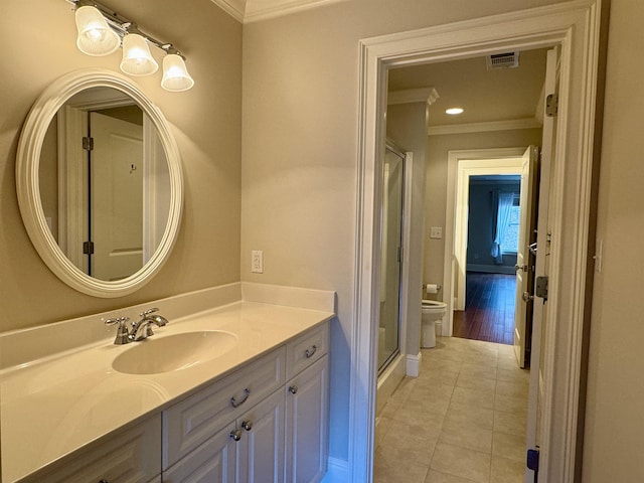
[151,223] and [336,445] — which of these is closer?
[151,223]

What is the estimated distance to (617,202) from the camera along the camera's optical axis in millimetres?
1214

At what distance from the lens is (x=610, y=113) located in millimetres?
1321

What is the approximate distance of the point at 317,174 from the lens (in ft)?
6.06

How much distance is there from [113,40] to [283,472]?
1641mm

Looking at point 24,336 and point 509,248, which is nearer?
point 24,336

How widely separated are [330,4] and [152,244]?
53.6 inches

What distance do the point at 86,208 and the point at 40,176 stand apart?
0.18m

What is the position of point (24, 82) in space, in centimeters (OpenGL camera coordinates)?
(-87, 47, -111)

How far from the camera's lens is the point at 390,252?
305 centimetres

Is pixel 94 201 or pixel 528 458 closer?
pixel 94 201

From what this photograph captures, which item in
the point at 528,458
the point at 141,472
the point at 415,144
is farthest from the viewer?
the point at 415,144

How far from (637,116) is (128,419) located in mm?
1529

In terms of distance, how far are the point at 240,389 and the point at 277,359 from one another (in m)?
0.21

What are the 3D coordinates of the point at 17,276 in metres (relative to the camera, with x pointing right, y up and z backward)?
(-0.90, -0.10, -1.12)

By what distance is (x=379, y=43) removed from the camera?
1.69 m

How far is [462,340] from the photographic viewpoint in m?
4.11

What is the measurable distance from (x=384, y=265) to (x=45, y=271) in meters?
2.24

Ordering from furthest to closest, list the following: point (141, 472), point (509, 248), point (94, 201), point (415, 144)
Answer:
point (509, 248)
point (415, 144)
point (94, 201)
point (141, 472)

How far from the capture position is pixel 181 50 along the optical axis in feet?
5.42

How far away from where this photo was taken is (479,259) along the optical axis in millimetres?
10031

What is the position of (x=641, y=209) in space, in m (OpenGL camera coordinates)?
(0.85, 0.08, -1.01)

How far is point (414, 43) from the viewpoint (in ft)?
5.39
